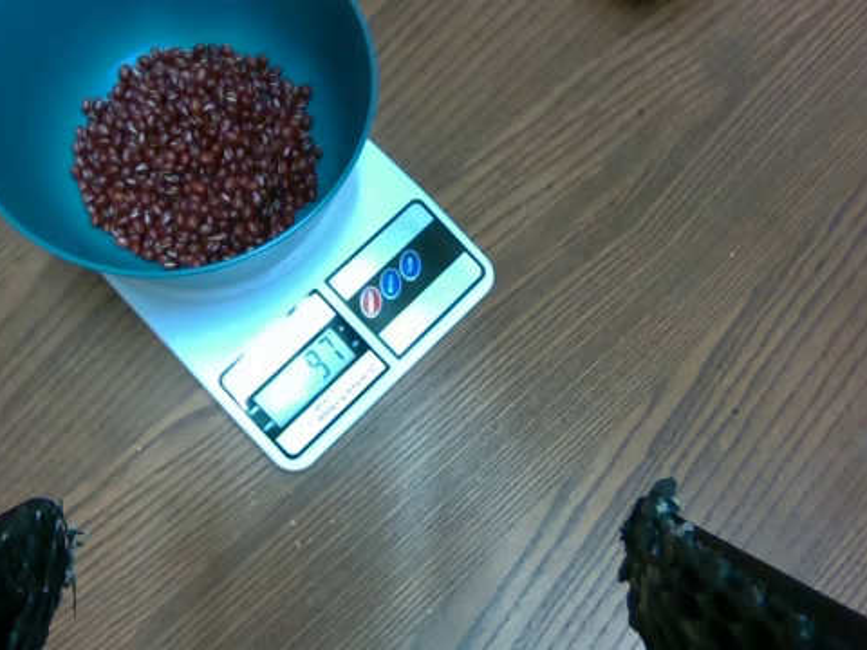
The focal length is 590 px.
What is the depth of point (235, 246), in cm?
27.7
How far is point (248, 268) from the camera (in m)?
0.243
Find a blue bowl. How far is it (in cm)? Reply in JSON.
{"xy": [49, 47], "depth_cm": 26.8}
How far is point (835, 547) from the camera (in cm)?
30.1
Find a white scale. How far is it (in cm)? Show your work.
Position in the image: (302, 340)
Edge pixels: (199, 380), (411, 179)
Size in the image = √((411 - 199)² + (380 - 179)²) = 292 px
Actual size ≈ 15.3 cm
Distance from the camera = focal length · actual size / size in the image = 590 · 15.3 / 292 = 30.9 cm
